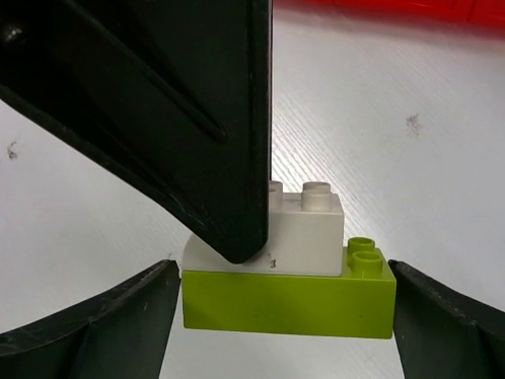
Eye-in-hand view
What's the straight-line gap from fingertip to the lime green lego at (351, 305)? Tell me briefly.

Distance is 4 cm.

